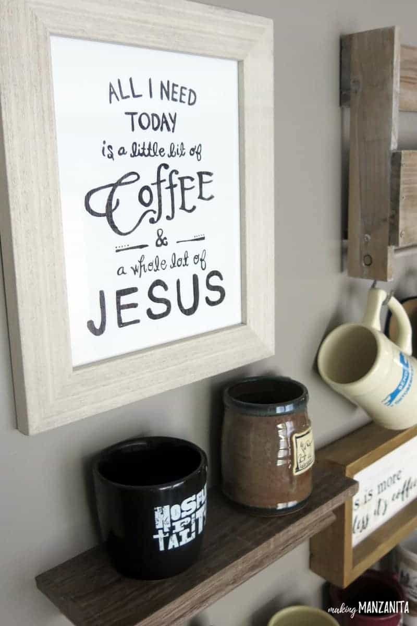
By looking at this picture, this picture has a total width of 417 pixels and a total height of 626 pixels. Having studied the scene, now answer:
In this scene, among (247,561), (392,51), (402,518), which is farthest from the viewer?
(402,518)

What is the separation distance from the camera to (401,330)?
2.76ft

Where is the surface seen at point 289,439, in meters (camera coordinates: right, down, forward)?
(0.08, 0.13, 0.62)

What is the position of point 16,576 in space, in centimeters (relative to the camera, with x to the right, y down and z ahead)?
(-17, 23, 54)

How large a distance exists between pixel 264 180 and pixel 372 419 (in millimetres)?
377

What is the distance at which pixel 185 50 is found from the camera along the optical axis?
554mm

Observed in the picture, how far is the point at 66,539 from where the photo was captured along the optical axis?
57 centimetres

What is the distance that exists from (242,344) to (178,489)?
18 centimetres

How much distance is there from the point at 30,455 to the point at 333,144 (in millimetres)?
509

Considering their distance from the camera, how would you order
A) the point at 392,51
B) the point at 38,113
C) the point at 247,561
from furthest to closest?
the point at 392,51
the point at 247,561
the point at 38,113

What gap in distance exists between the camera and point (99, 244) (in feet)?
1.71

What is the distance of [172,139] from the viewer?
56cm

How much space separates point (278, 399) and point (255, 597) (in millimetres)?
283

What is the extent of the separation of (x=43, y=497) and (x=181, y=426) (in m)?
0.16

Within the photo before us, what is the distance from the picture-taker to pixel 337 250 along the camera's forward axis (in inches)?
31.6

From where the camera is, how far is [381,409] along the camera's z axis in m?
0.78

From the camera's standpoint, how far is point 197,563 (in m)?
0.56

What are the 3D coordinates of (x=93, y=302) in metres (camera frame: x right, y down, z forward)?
(-0.10, -0.01, 0.52)

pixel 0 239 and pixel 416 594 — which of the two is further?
pixel 416 594

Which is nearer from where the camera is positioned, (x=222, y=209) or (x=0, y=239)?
(x=0, y=239)

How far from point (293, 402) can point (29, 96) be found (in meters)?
0.37

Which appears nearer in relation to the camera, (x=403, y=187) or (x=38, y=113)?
(x=38, y=113)

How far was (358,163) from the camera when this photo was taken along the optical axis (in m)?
0.76
